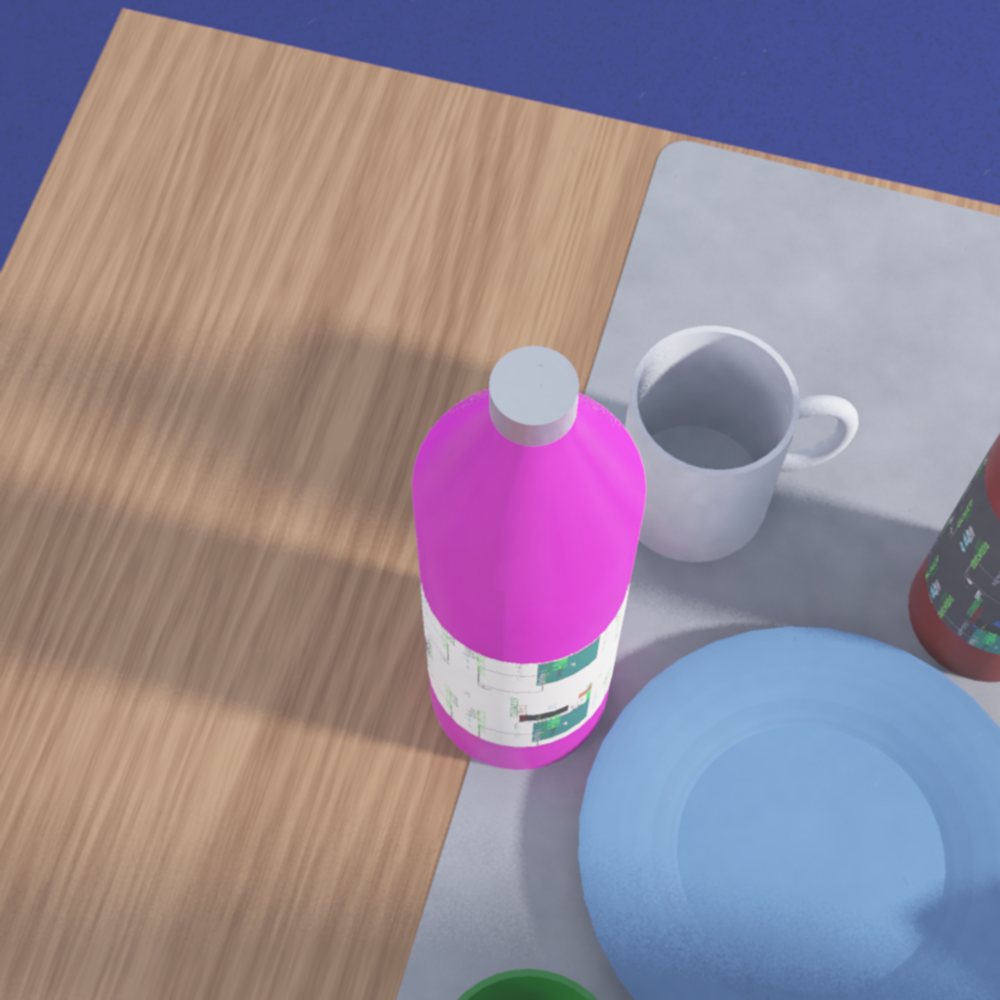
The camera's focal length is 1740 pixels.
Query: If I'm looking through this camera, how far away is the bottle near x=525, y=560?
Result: 62.5 cm
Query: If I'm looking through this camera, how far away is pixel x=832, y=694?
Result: 85.3 cm
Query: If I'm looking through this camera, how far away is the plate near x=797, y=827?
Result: 83.1 cm
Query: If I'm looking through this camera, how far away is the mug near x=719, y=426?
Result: 91.4 cm
